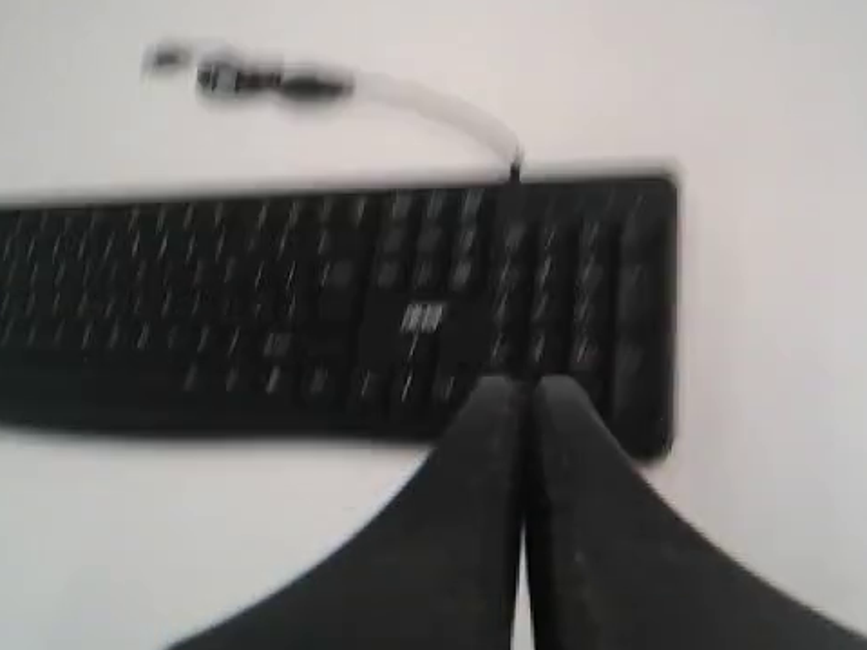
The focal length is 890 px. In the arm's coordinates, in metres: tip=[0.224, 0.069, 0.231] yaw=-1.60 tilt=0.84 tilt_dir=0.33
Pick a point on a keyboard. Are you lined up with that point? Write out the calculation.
Keyboard: at (348, 312)
Spot straight below the gripper: (743, 588)
Error right in the image ≈ -0.171 m
Error up in the image ≈ 0.121 m
Image right, in the arm's axes = (cos(yaw), sin(yaw)) = (cos(-1.60), sin(-1.60)) = (-0.029, -1.000)
Image up, in the arm's axes = (-sin(yaw), cos(yaw)) = (1.000, -0.029)
Move = error right × image right + error up × image up = -0.171 × (-0.029, -1.000) + 0.121 × (1.000, -0.029) = (0.126, 0.167) m
New position = tip + move = (0.224, 0.069) + (0.126, 0.167) = (0.350, 0.236) m
Distance to move = √(0.126² + 0.167²) = 0.209 m
Lined up (within 0.02 m)? 0.209 ≥ 0.02, so no
